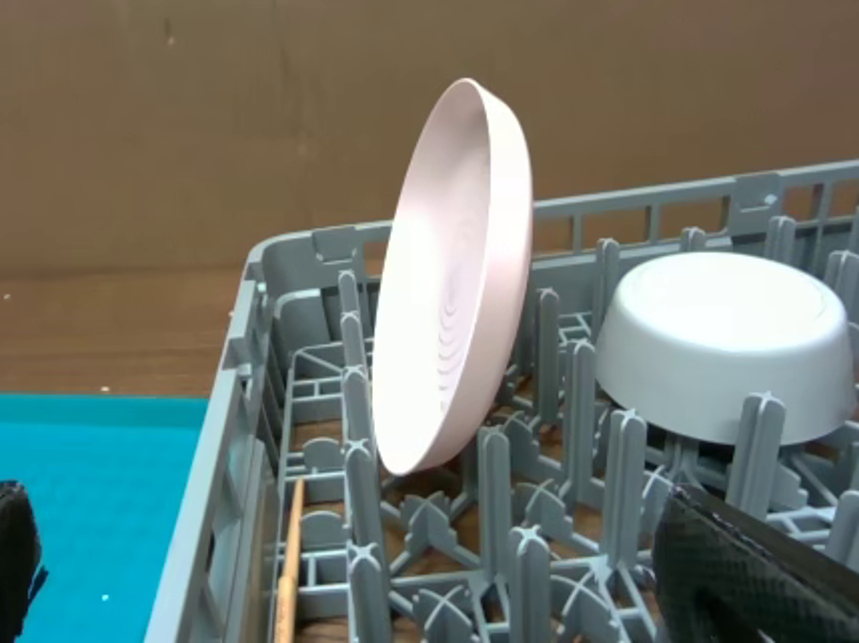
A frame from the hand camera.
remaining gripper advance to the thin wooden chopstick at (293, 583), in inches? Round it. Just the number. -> 5
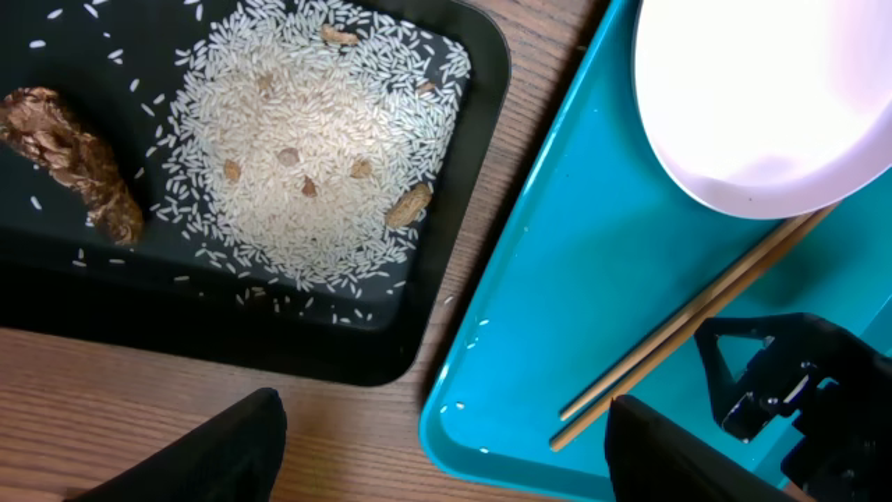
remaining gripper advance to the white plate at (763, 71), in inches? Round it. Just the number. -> 7
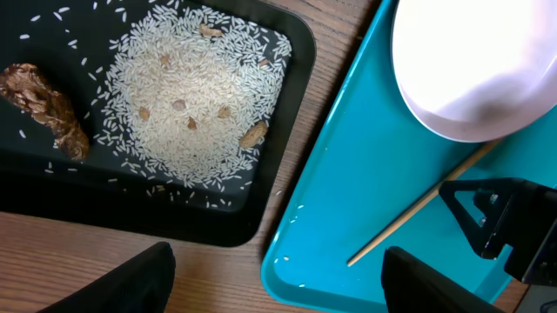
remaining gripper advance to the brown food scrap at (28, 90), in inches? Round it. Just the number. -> 5
